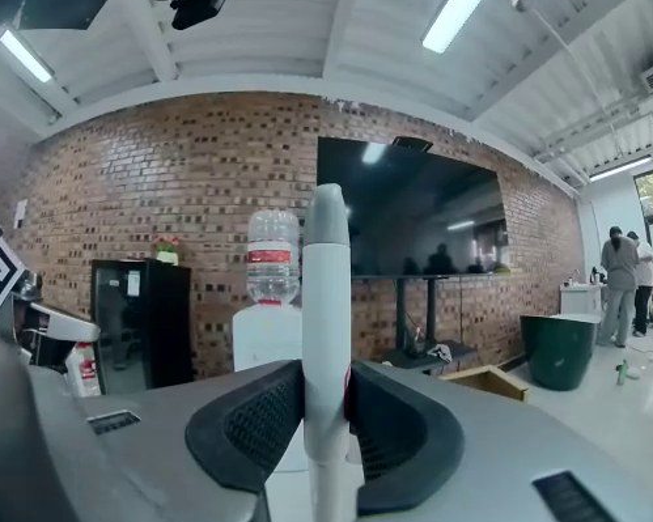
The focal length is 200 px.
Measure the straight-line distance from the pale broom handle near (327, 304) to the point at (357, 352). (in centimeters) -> ~136 cm
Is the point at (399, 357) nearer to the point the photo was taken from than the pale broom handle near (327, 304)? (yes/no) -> no
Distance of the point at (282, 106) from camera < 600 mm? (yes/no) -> no
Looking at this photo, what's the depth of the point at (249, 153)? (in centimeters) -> Somewhere near 126 cm.
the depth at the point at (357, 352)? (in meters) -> Approximately 1.29 m.
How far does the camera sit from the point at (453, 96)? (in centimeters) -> Roughly 166 cm.
